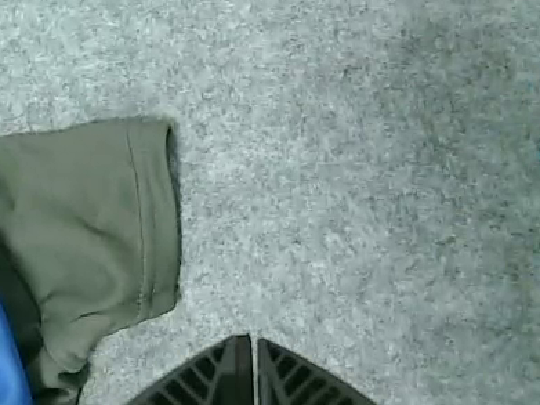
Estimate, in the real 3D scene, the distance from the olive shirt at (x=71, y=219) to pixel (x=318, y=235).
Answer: Roughly 11cm
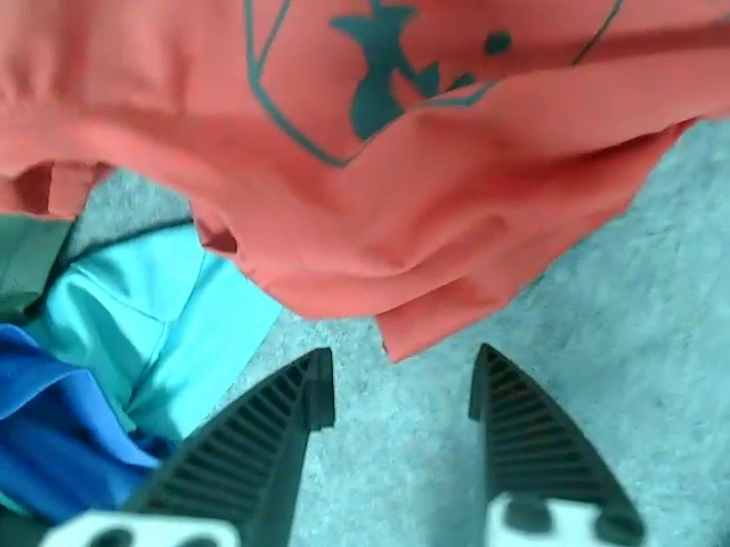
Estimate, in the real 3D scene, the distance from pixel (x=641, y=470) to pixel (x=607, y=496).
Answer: Roughly 22cm
